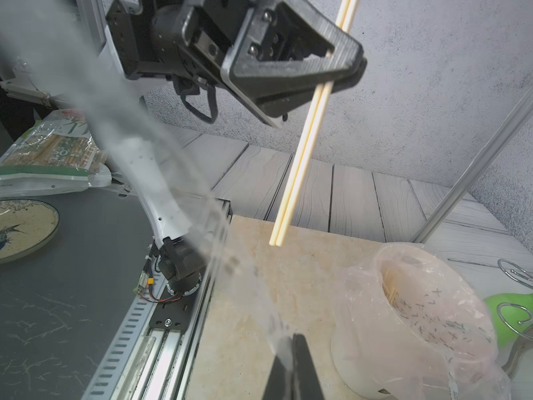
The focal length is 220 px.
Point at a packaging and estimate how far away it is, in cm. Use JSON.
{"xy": [414, 347], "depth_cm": 29.3}
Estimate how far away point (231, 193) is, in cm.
71.7
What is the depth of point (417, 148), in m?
0.633
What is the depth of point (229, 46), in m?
0.150
